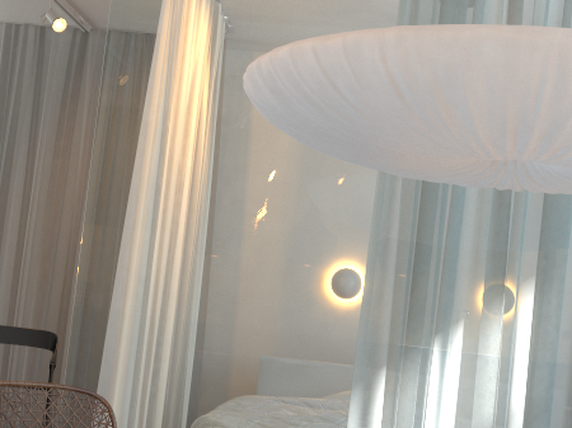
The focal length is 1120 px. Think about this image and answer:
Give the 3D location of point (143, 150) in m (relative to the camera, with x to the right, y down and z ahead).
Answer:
(-0.55, -0.24, 4.31)

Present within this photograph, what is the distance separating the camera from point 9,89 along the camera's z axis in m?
7.46

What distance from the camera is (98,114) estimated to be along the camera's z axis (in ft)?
14.2

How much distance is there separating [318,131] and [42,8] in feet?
15.1

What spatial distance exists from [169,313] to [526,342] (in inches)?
51.7

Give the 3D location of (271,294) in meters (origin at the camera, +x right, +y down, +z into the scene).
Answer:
(-0.06, 0.30, 4.20)

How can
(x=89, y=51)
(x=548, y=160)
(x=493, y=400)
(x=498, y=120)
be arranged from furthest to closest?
(x=89, y=51) → (x=493, y=400) → (x=548, y=160) → (x=498, y=120)

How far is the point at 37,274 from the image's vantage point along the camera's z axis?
7293 mm

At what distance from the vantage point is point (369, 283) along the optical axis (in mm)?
4172

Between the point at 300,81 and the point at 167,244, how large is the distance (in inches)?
67.7

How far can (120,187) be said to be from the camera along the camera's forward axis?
4.30m

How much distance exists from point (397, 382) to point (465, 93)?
1905 mm

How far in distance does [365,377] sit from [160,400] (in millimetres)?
769

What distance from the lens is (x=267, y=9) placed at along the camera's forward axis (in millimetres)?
4316

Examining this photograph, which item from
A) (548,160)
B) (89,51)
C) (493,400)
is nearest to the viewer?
(548,160)

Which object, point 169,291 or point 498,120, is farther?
point 169,291

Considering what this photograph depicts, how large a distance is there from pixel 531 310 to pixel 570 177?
3.84 feet

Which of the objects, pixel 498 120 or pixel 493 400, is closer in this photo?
pixel 498 120

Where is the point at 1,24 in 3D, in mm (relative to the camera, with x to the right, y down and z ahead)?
(-1927, -1285, 7535)

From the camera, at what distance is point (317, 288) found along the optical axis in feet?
13.7

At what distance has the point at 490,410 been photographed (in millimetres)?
4086

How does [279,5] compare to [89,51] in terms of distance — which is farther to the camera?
[89,51]

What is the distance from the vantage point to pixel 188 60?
433cm
